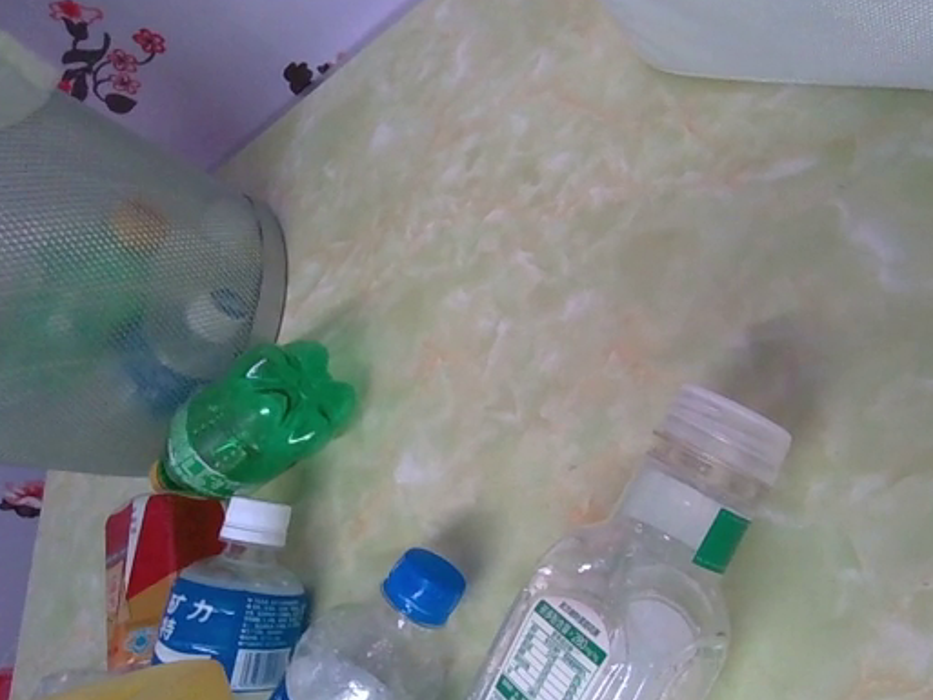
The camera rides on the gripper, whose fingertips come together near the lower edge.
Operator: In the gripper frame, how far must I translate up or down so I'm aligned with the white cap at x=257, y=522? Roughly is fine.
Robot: Down 13 centimeters.
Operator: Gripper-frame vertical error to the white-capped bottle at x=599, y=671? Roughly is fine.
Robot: Down 8 centimeters.
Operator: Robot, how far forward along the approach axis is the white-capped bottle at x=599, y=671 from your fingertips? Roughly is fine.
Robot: Approx. 8 centimeters.
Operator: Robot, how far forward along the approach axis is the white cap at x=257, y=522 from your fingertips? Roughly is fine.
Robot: Approx. 23 centimeters.
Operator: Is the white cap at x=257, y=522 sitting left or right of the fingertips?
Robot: Left.
